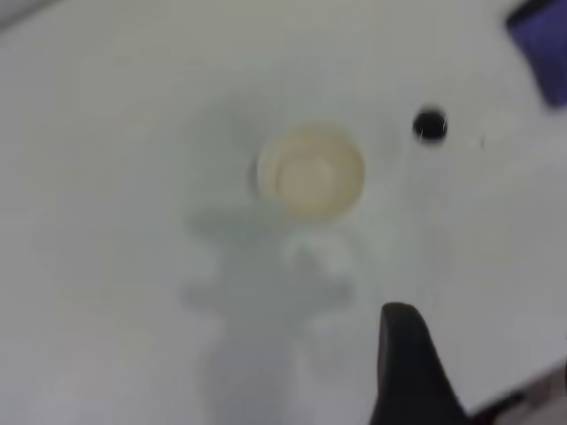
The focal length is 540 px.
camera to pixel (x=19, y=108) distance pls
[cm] 55.3 cm
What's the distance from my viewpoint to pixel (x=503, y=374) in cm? 55.6 cm
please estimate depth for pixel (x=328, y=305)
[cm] 55.4 cm
